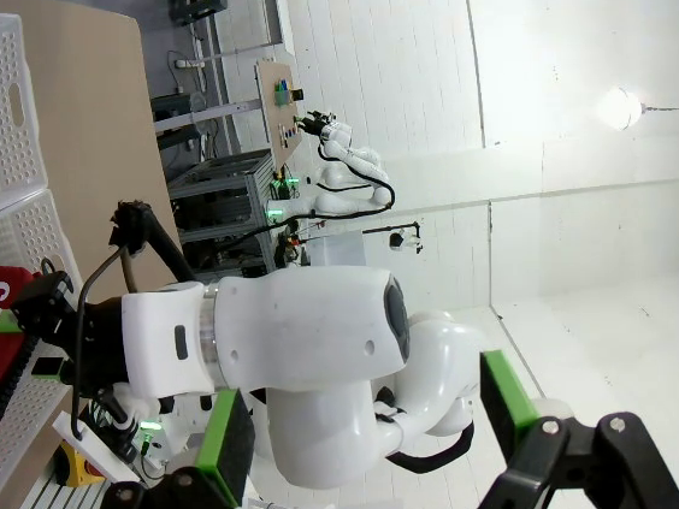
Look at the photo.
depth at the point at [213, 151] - 389.2 cm
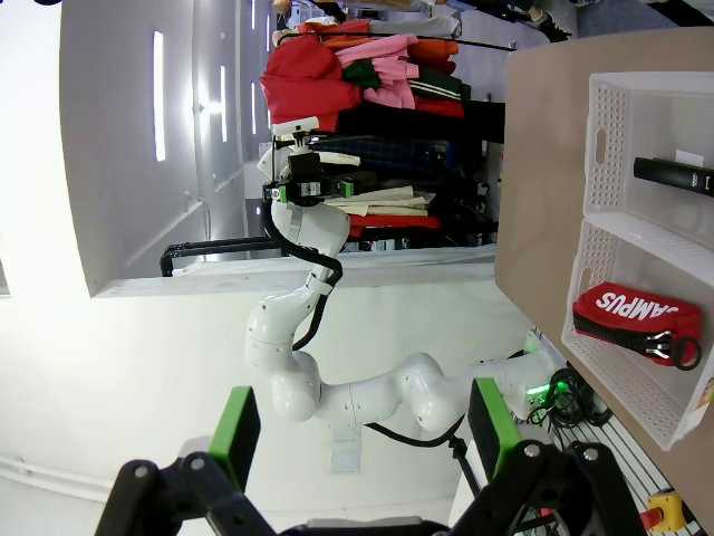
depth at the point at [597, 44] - 50.6 cm
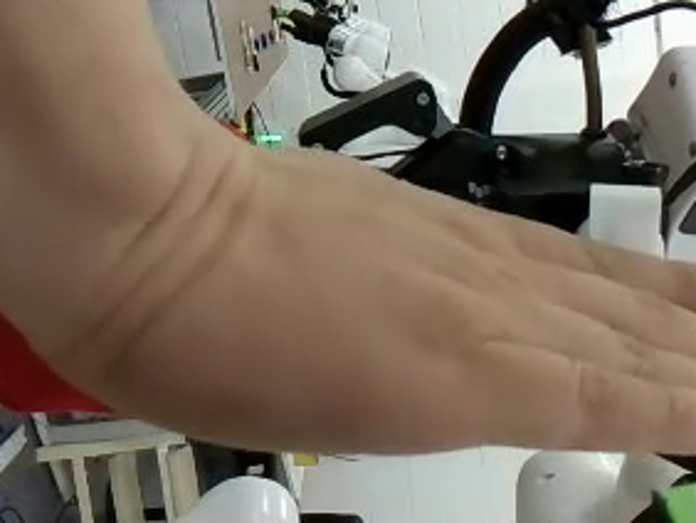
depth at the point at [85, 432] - 272.6 cm
